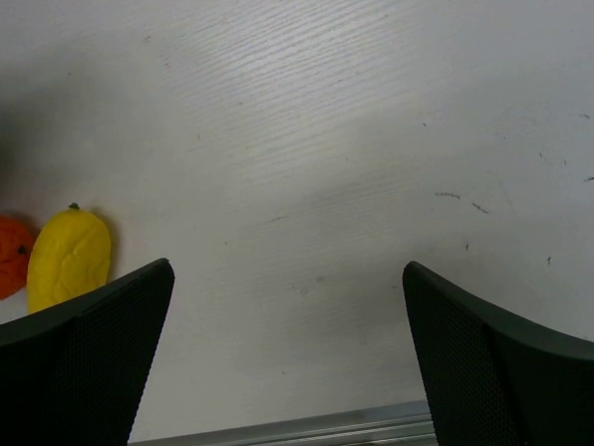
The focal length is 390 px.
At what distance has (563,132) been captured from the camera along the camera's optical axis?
8.93 inches

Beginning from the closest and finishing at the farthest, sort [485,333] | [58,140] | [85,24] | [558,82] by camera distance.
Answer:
[485,333]
[558,82]
[85,24]
[58,140]

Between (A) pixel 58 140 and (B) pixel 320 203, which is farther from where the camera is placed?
(A) pixel 58 140

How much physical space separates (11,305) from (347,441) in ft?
0.970

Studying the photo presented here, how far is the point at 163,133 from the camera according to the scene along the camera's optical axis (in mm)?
273

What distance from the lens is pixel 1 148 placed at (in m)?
0.299

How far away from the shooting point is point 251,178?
26.8cm

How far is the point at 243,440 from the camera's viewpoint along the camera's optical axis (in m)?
0.312

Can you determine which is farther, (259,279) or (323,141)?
(259,279)

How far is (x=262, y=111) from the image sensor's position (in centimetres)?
25.8

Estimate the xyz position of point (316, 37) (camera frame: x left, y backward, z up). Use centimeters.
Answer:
(-1.2, -24.3, 11.6)

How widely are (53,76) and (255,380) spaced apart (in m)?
0.268

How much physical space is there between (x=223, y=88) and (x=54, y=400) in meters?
0.219

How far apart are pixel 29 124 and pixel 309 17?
0.219 meters

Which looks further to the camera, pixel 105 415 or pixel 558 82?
pixel 558 82

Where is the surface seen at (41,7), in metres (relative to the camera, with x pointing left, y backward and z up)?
(0.177, -0.271, 0.149)

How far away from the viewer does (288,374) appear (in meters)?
0.293

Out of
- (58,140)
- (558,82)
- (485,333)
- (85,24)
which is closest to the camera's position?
(485,333)

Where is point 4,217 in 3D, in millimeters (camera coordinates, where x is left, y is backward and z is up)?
(219, -292, 5)

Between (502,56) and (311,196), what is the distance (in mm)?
142

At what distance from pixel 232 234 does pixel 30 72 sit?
188 millimetres

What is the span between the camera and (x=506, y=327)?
8.4cm

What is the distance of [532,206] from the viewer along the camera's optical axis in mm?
238
